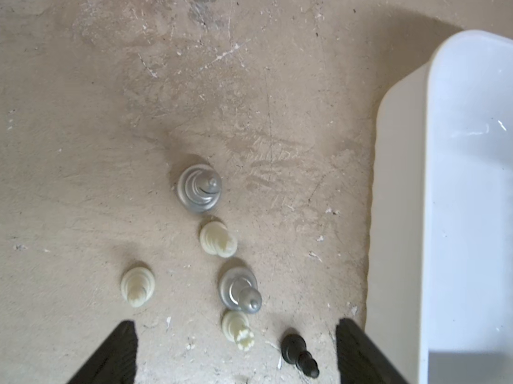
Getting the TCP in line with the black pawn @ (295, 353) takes 3.5 cm right and 10.6 cm down.
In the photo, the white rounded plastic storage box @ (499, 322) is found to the right of the gripper.
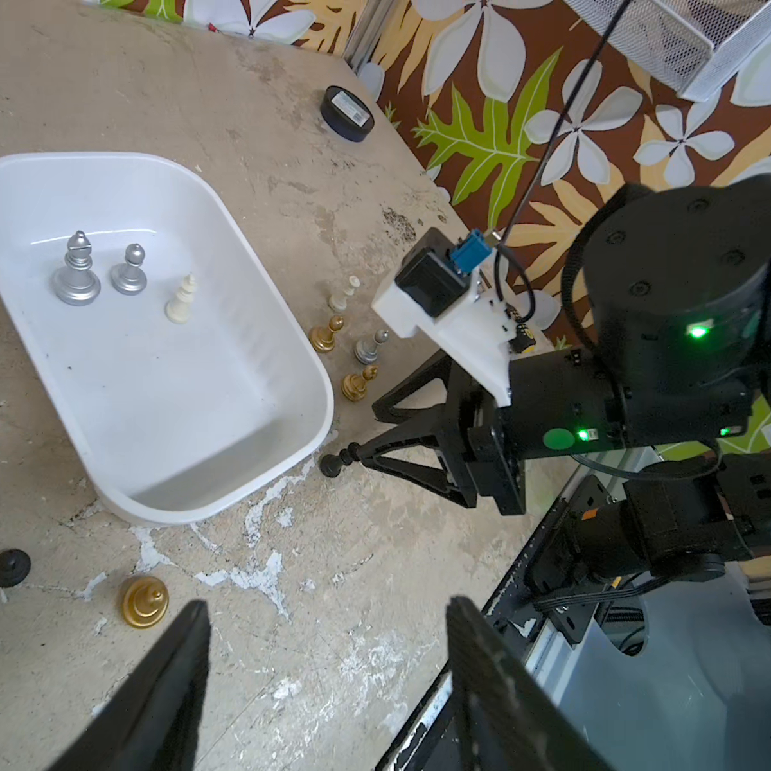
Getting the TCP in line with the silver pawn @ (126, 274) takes 15.8 cm left and 0.5 cm up.
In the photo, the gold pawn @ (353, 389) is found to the right of the gripper.
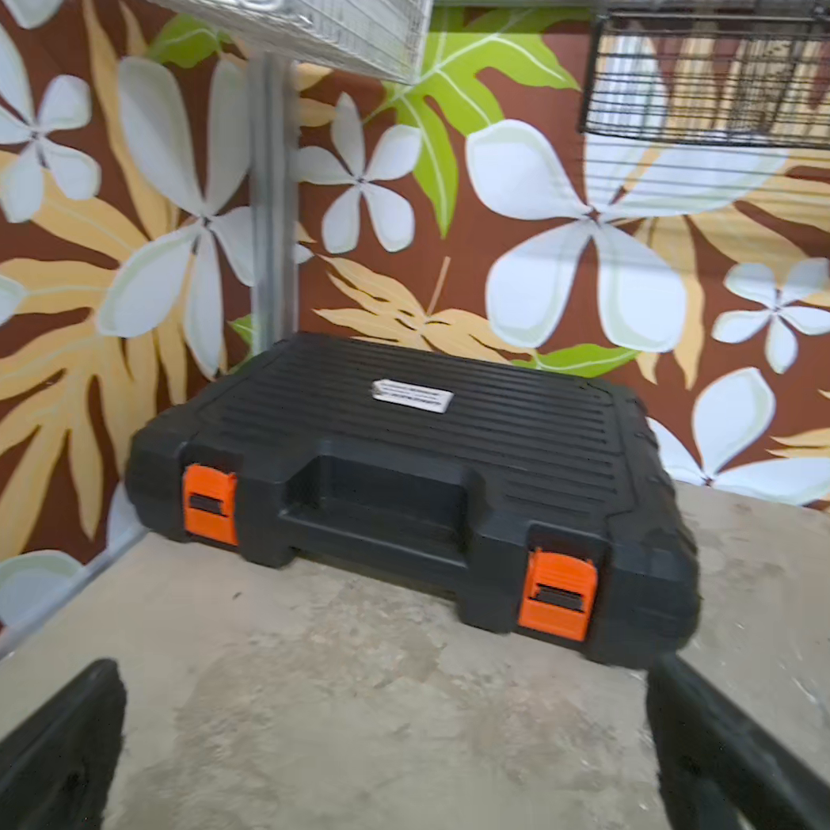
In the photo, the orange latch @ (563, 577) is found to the right of the gripper.
